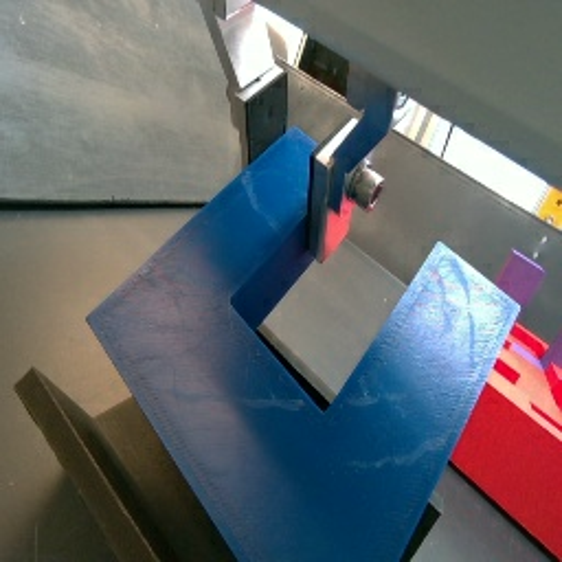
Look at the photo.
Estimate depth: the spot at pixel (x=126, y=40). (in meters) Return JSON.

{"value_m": 0.323}

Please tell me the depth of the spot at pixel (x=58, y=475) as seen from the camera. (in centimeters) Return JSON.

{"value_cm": 12.4}

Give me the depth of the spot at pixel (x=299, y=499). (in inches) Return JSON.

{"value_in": 4.9}

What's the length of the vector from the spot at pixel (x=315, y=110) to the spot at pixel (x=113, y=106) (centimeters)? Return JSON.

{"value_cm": 36.8}

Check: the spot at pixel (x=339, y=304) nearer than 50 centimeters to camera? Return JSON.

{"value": true}

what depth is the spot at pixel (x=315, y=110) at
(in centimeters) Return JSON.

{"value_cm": 58.0}

